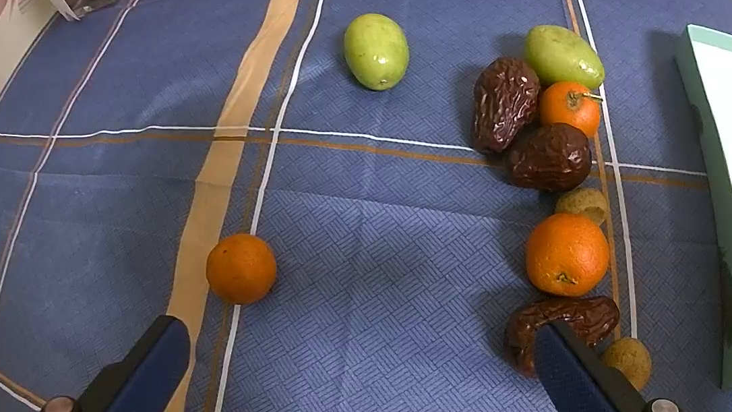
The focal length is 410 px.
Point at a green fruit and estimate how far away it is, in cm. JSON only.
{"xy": [375, 44], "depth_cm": 22.7}
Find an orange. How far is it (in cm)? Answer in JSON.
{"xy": [566, 245], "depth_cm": 15.6}
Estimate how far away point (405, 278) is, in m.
0.194
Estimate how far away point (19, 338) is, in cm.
21.7
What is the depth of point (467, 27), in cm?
26.0
